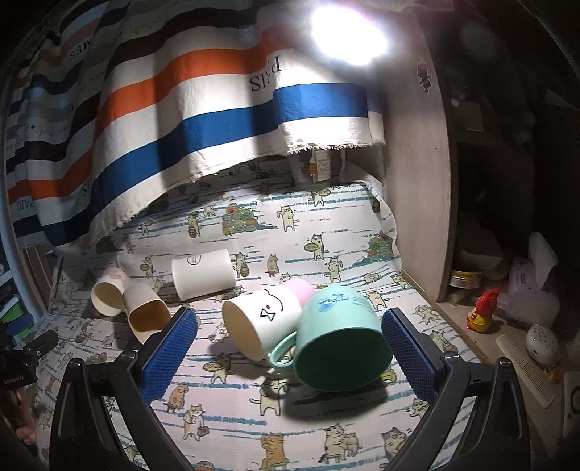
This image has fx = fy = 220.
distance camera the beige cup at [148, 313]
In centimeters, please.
About 32.3 cm from the camera.
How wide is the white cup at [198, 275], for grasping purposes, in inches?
Maybe 2.9 in.
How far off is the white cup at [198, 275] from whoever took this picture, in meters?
I'd estimate 0.364 m.
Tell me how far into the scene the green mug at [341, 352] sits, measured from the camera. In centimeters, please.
22.0 cm.
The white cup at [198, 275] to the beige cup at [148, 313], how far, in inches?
About 4.8 in, straight-line.
